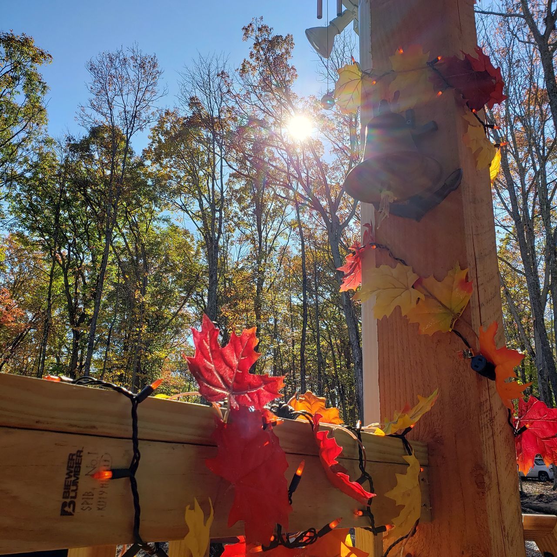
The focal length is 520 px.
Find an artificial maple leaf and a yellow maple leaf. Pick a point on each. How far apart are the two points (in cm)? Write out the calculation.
Artificial maple leaf: at (252, 473), depth ≈ 45.6 cm
Yellow maple leaf: at (406, 499), depth ≈ 59.4 cm
Gap in the image plane ≈ 18.7 cm
Depth gap = 59.4 - 45.6 = 13.8 cm
Total distance = sqrt(gap in the image plane^2 + depth gap^2) = sqrt(18.7^2 + 13.8^2) = 23.2 cm
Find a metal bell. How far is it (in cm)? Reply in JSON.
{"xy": [392, 160], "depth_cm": 73.0}
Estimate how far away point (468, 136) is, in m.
0.749
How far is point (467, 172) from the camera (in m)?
0.734
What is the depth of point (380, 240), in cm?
80.3
